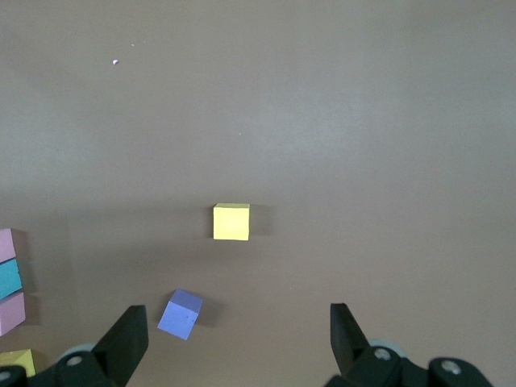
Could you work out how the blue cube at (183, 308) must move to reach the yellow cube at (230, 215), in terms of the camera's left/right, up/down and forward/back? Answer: 0.089 m to the right, 0.174 m up and 0.017 m back
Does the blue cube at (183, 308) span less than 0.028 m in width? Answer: no
